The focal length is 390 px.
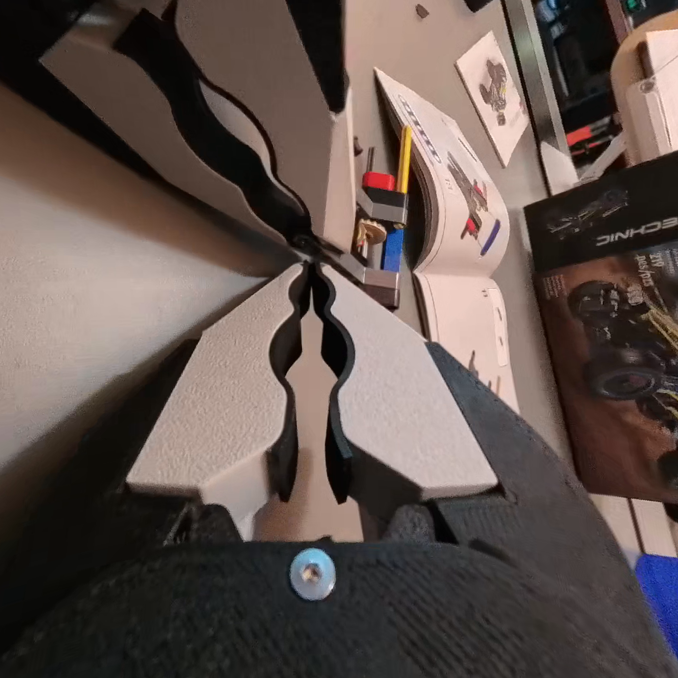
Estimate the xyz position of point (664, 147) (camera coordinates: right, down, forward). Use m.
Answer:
(0.293, -0.178, 0.362)

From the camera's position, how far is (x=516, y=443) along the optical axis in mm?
75

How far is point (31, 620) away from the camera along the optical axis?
0.05 m

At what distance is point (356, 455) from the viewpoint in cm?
7.2

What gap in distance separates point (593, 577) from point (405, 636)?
2.9cm

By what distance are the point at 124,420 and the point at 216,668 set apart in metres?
0.04

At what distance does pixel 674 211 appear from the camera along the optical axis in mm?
303

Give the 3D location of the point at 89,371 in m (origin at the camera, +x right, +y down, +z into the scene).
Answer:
(-0.068, 0.008, 0.101)

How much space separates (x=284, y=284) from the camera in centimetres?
11.5

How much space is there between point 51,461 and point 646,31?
0.57m

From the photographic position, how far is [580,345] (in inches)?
13.79

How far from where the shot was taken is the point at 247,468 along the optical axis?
0.226ft

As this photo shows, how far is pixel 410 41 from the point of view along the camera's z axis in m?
0.27

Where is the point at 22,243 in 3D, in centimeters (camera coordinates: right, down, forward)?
(-8.2, -2.5, 9.2)

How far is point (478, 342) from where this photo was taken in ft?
0.86

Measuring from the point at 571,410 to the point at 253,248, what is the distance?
329mm

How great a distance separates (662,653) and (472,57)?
1.405ft

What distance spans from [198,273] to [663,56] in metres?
0.49
